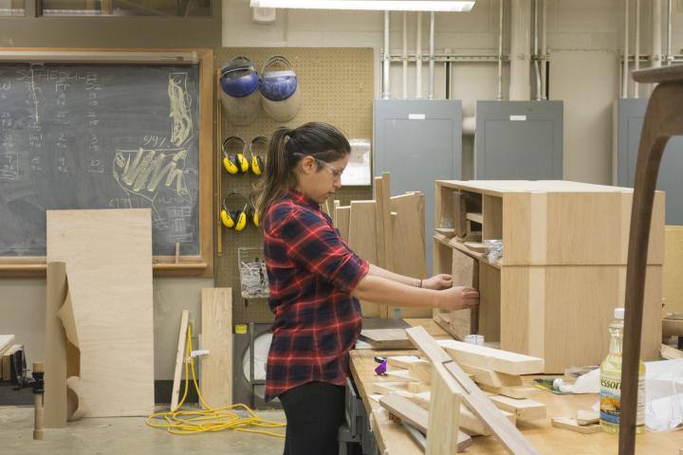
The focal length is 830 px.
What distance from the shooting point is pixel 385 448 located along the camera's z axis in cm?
166

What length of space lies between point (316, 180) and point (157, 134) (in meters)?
3.03

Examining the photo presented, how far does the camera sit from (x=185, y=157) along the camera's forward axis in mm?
5090

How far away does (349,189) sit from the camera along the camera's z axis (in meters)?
5.18

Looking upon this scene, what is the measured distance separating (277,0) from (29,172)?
90.2 inches

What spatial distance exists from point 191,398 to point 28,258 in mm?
1309

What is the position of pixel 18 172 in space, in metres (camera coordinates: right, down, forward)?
(-1.96, -0.33, 5.08)

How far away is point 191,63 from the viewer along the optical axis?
5.00 m

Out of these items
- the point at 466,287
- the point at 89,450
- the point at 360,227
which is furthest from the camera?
the point at 89,450

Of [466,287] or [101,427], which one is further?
[101,427]

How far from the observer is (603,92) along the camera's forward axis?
5219 mm

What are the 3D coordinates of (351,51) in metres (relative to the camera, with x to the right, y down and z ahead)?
(0.06, -1.07, 5.08)

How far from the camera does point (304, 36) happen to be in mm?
5102

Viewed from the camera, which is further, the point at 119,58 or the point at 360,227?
the point at 119,58

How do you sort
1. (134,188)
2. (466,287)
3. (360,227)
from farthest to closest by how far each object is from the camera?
(134,188), (360,227), (466,287)

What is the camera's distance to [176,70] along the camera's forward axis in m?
5.06

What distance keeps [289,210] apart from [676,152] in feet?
11.6

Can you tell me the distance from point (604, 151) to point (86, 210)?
10.5 ft

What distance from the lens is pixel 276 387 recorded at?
224 centimetres

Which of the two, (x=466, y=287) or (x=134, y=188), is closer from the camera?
(x=466, y=287)

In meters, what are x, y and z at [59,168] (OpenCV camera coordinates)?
(-1.72, -0.36, 5.09)

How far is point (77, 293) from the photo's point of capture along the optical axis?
4973 millimetres

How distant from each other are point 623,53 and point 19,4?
3690 mm
